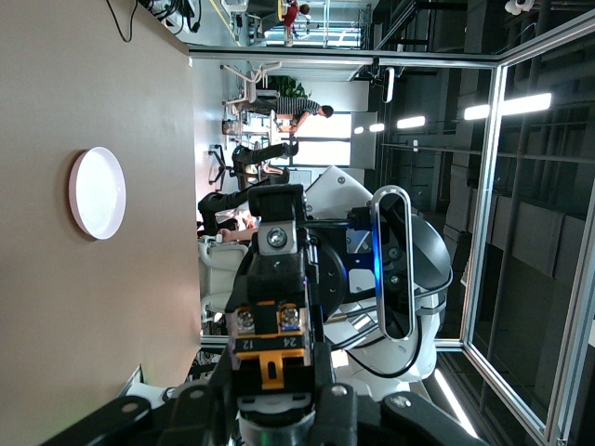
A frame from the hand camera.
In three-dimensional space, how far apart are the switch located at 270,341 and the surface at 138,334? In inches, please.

38.2 inches

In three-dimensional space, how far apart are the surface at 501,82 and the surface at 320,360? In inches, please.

55.9 inches

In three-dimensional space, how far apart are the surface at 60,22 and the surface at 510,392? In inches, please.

61.5 inches

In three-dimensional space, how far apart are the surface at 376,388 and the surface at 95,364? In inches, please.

22.8 inches

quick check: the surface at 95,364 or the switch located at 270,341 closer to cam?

the switch located at 270,341

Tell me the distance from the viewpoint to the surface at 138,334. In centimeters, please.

96.6 centimeters

